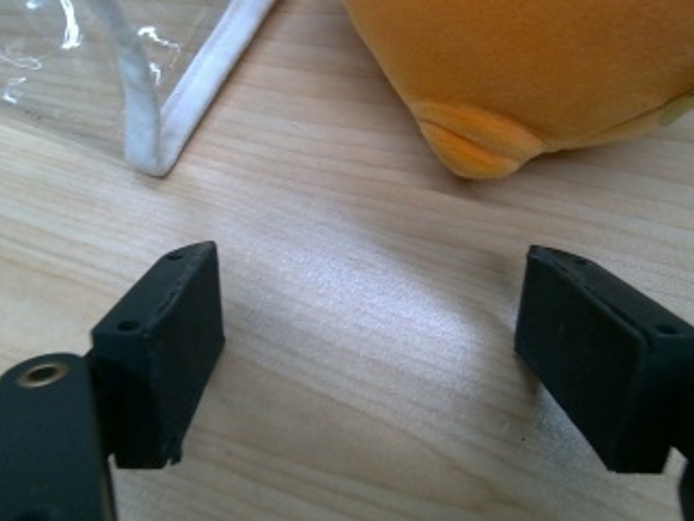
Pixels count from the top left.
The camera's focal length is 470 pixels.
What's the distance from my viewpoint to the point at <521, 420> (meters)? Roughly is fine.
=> 0.10 meters
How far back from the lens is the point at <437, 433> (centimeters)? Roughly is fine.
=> 10 centimeters
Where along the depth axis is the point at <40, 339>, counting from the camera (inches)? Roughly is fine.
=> 4 inches
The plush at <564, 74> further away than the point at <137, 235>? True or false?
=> False
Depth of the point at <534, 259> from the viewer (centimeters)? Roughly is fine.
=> 9 centimeters
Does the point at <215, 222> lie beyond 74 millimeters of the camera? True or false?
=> True
